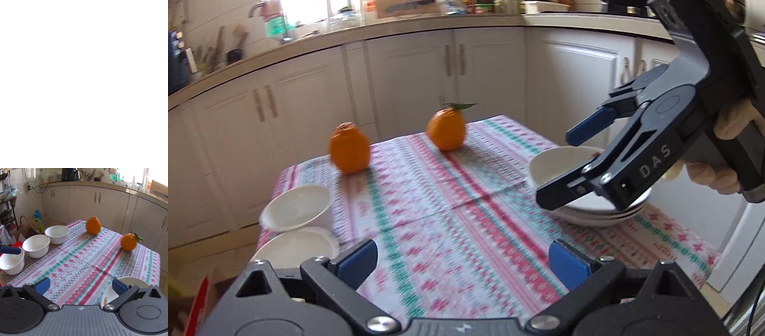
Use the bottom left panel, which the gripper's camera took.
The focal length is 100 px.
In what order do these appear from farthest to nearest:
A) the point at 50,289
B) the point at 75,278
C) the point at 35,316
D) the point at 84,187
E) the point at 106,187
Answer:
1. the point at 84,187
2. the point at 106,187
3. the point at 75,278
4. the point at 50,289
5. the point at 35,316

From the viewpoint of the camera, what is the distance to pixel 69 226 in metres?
0.552

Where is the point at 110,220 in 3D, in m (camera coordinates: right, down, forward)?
(0.320, -0.382, 1.101)

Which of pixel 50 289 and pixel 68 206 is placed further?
pixel 68 206

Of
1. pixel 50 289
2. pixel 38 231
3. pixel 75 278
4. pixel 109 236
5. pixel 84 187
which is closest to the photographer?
pixel 50 289

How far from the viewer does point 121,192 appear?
32.54 inches

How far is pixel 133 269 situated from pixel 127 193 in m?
0.860

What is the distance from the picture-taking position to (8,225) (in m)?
1.177

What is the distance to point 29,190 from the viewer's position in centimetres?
126.8

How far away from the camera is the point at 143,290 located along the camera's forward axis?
0.259ft

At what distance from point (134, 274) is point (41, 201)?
1987 millimetres

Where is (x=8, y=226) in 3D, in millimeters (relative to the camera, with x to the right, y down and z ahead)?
(-1203, -434, 1160)

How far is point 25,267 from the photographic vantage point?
11.95 inches

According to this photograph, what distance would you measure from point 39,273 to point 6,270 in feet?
0.387

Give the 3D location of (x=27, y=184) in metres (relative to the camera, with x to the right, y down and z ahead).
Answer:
(-0.967, -1.204, 1.148)

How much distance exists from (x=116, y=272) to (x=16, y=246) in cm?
70.5

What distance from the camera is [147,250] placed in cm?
44.2

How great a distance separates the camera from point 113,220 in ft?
3.527

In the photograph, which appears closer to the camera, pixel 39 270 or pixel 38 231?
pixel 39 270

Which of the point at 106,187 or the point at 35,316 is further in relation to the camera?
the point at 106,187

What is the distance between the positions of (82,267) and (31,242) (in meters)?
0.237

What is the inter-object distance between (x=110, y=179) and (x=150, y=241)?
110.7 cm

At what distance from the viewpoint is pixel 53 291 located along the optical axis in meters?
0.252
